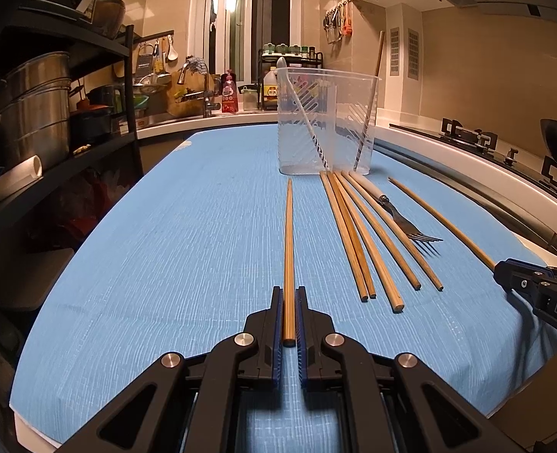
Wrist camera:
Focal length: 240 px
Determine whether the surface at (452, 276) is located at a distance greater than 8 centimetres from the camera.
Options: Yes | No
Yes
Determine whether the surface at (164, 120) is located at a distance greater than 70 centimetres from the camera.
Options: Yes | No
Yes
Determine whether the surface at (199, 176) is located at a distance greater than 19 centimetres from the camera.
Options: Yes | No
Yes
Determine whether the surface at (307, 38) is located at a distance greater than 200 centimetres from the camera.
Options: Yes | No
No
Determine whether the surface at (323, 333) is located at a distance greater than 6 centimetres from the camera.
Options: Yes | No
Yes
Determine whether the surface at (178, 196) is located at a distance greater than 60 centimetres from the camera.
Options: No | Yes
No
How far is the surface at (323, 333) from the surface at (307, 38)?
Options: 178 centimetres | 86 centimetres
178 centimetres
what's the real distance the surface at (199, 176) to the surface at (452, 276)
Options: 74 centimetres | 34 centimetres
34 centimetres
